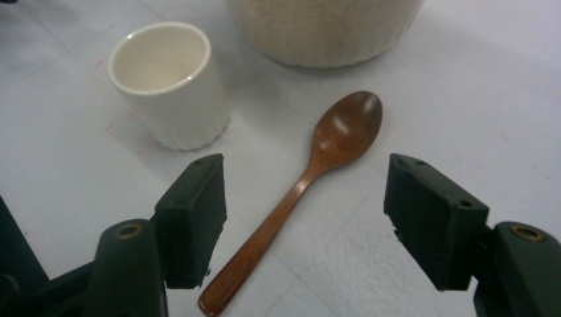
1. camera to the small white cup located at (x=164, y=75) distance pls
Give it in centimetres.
21.6cm.
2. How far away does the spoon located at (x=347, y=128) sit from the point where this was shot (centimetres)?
20.6cm.
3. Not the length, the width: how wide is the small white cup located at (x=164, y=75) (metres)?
0.058m.
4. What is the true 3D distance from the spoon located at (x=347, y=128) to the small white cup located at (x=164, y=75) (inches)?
5.6in.
